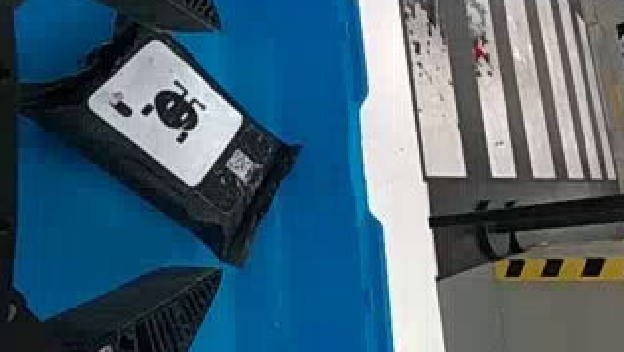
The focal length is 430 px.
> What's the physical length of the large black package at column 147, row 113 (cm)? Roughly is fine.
12 cm
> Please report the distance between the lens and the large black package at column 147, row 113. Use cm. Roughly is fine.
21 cm
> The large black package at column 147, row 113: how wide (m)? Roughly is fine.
0.07 m
